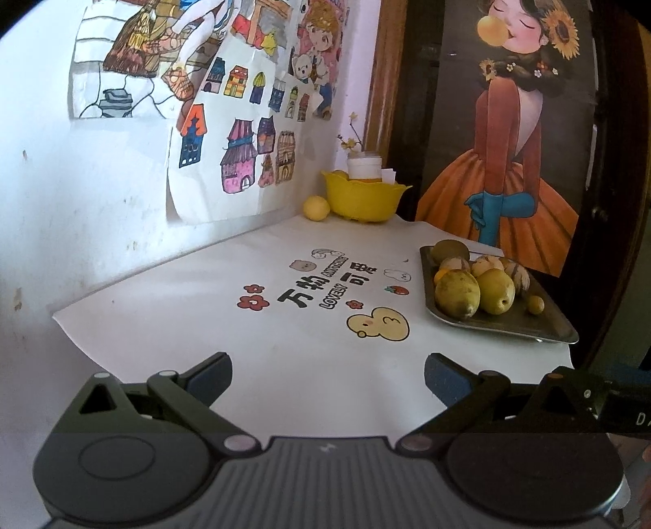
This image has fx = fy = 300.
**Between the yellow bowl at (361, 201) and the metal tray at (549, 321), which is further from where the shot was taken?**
the yellow bowl

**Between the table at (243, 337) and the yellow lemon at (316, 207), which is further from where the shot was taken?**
the yellow lemon

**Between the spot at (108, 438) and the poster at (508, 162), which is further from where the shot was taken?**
the poster at (508, 162)

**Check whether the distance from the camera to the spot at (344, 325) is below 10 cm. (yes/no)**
no

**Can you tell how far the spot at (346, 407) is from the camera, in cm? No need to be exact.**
19 cm

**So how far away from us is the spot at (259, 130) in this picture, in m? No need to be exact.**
0.42 m

